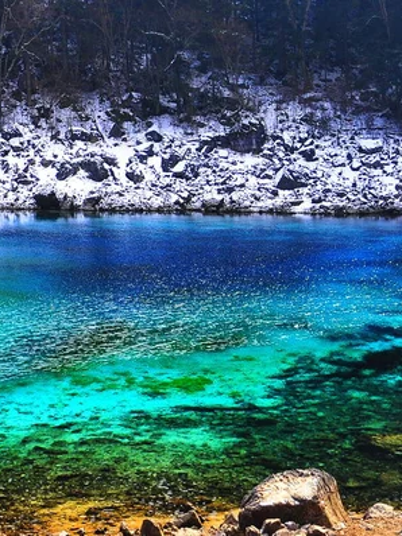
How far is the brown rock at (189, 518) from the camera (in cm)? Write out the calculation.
Edge pixels: (173, 521), (202, 521)
Physical size ~ 36.9 cm
Size in pixels = 202 - 173 = 29 px
Focal length ~ 820 px
Depth = focal length * physical size / size in pixels = 820 * 36.9 / 29 = 1043.4 cm
